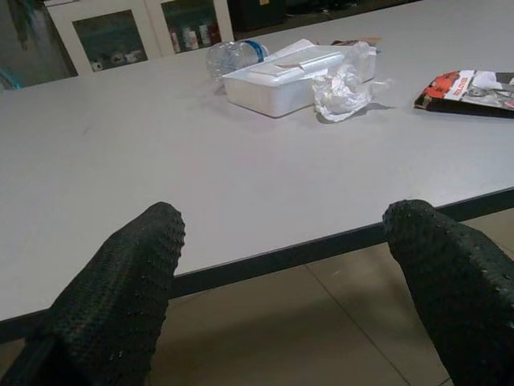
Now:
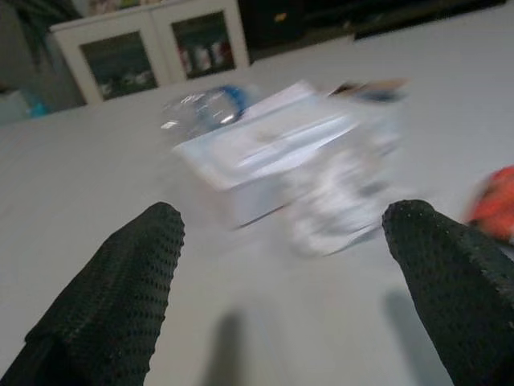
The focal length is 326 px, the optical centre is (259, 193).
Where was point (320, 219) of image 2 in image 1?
[333, 104]
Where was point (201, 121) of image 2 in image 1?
[234, 61]
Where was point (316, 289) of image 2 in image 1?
[337, 134]
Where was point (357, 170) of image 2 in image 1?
[355, 80]
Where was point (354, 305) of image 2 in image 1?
[360, 137]
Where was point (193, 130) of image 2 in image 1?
[228, 67]
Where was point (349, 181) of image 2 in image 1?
[351, 84]
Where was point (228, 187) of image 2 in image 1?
[274, 87]
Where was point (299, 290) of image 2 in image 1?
[327, 136]
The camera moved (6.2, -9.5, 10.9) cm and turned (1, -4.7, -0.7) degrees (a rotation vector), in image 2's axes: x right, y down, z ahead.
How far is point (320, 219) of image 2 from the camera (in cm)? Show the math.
Match in image 1: (333, 104)
Lens distortion: small
Corrected for the turn = (333, 104) rotated by (-1, 4.7, 0.7) degrees = (362, 109)
Parallax in y = 109 − 219 = -110 px
Pixels from centre = 109 − 193 = -84 px
Depth = (focal length × move down − pixels from centre × move ahead) / parallax = (326 × (-9.5) − (-84) × 10.9) / (-110) = (-3097 − (-915.6)) / (-110) = -2181.4 / (-110) = 19.8 cm
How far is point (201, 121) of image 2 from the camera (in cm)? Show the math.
Match in image 1: (234, 61)
Lens distortion: small
Corrected for the turn = (234, 61) rotated by (-1, 4.7, 0.7) degrees = (262, 68)
Parallax in x = 262 − 201 = 61 px
Pixels from centre = 262 − 259 = 3 px
Depth = (focal length × move right − pixels from centre × move ahead) / parallax = (326 × 6.2 − 3 × 10.9) / 61 = (2021.2 − 32.7) / 61 = 1988.5 / 61 = 32.6 cm
